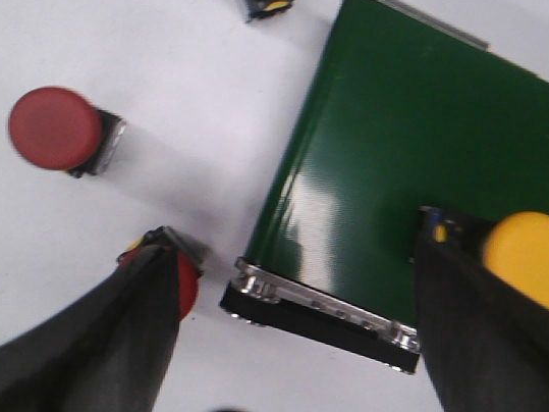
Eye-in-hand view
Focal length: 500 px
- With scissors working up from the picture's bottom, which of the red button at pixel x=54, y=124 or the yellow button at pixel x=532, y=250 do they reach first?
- the yellow button
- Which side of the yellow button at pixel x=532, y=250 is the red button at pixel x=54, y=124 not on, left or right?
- right
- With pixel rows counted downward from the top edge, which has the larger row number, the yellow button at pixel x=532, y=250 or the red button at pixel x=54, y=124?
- the yellow button
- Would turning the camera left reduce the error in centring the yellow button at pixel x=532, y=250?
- no
